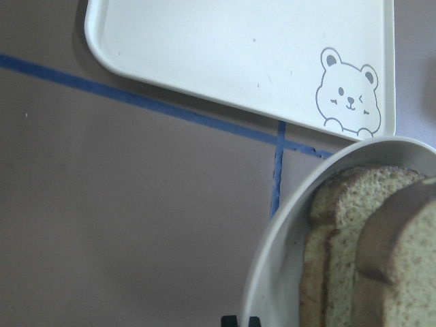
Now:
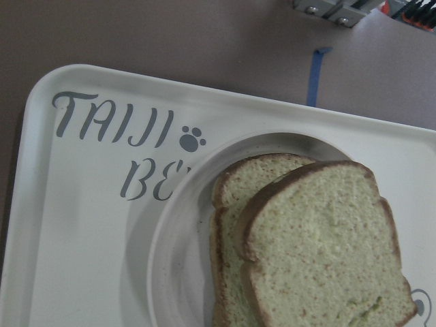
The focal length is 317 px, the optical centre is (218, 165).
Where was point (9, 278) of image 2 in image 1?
out of view
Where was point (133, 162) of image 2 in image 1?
out of view
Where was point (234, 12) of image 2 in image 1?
out of view
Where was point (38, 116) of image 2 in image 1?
out of view
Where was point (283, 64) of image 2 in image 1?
out of view
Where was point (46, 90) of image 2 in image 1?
out of view
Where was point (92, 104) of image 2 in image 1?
out of view
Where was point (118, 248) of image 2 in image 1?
out of view
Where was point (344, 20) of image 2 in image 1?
out of view
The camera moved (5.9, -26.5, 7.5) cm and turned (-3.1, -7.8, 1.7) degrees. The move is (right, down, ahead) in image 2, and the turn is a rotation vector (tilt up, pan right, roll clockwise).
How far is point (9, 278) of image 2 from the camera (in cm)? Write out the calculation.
Match in image 1: out of view, so can't triangulate
Estimated depth ≈ 19.6 cm
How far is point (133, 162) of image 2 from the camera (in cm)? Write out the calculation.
Match in image 1: out of view, so can't triangulate
Estimated depth ≈ 23.2 cm
